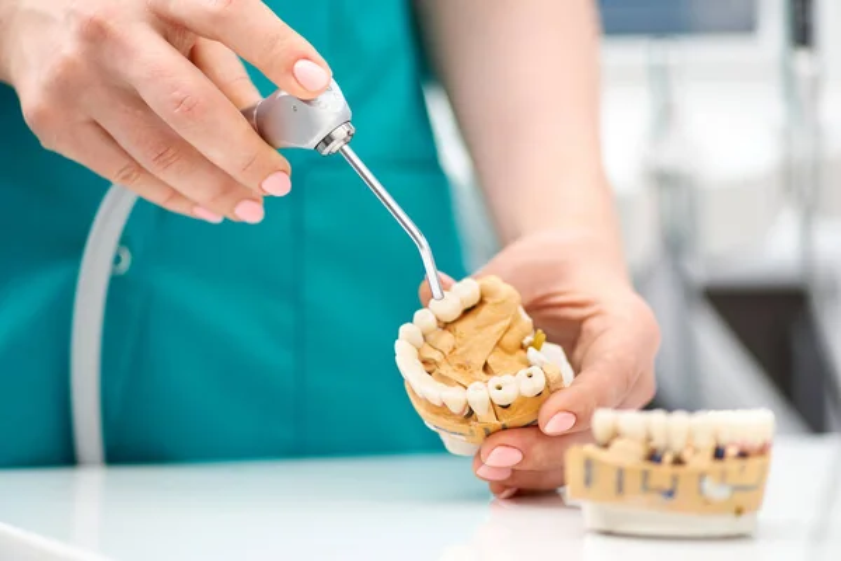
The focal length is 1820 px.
> Compare the depth of the plaster dental model at (672, 471) and the surface at (470, 6). Which is farther? Tell me briefly.
The surface at (470, 6).
> Please identify which of the surface at (485, 96) and the surface at (84, 114) is nearest the camera. Tell me briefly.
Looks like the surface at (84, 114).
> Distance from the curved metal probe at (400, 218) to the plaster dental model at (672, 471) (inches)? Tell me briefly.
It's about 6.7 inches.
> Quick one: depth of the curved metal probe (inches)? Tell me briefly.
The depth is 27.6 inches.
> quick q: the surface at (609, 373) under 10 inches from the cam? Write 1 for yes and 0 for no.
0
